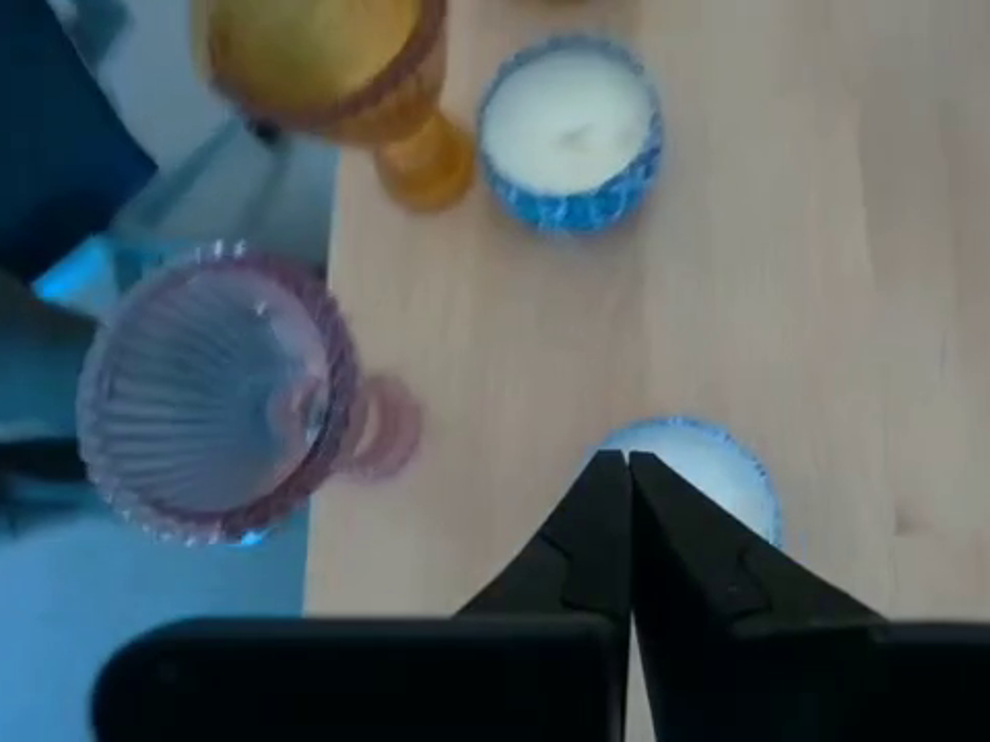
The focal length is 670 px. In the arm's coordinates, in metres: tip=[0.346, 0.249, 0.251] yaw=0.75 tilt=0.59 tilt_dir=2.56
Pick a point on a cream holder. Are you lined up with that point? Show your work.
Cream holder: at (714, 475)
Spot straight below the gripper: (656, 497)
Offset right in the image ≈ 0.017 m
Offset up in the image ≈ 0.006 m
Image right, in the arm's axes = (cos(yaw), sin(yaw)) = (cos(0.75), sin(0.75)) = (0.732, 0.682)
Image up, in the arm's axes = (-sin(yaw), cos(yaw)) = (-0.682, 0.732)
Move = offset right * image right + offset up * image up = 0.017 * (0.732, 0.682) + 0.006 * (-0.682, 0.732) = (0.008, 0.016) m
Goal = tip + move = (0.346, 0.249) + (0.008, 0.016) = (0.354, 0.265) m
Length of the move = sqrt(0.008^2 + 0.016^2) = 0.018 m
Lined up (within 0.02 m)? 0.018 < 0.02, so yes
